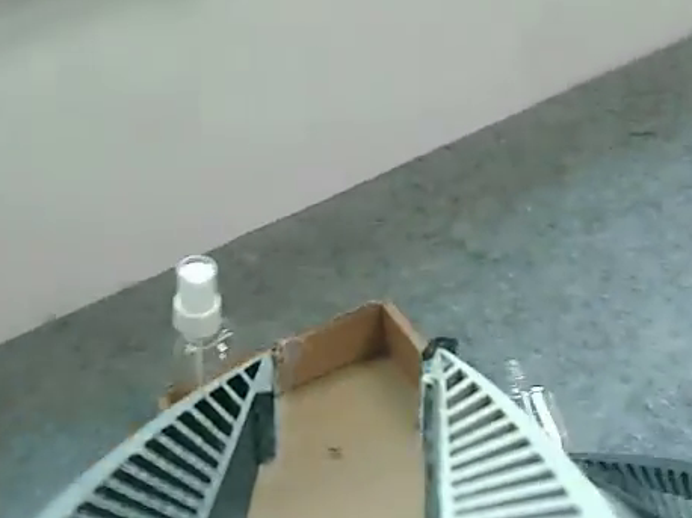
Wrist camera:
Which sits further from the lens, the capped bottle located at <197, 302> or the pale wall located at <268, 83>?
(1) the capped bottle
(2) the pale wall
(2)
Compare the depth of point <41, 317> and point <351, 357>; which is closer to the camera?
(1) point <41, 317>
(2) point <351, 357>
(2)
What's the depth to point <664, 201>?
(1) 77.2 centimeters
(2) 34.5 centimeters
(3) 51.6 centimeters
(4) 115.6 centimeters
(3)
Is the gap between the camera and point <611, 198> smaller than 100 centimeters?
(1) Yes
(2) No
(1)
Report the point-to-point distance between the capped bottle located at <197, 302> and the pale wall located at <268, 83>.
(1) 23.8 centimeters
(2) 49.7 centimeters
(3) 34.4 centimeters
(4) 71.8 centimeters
(1)
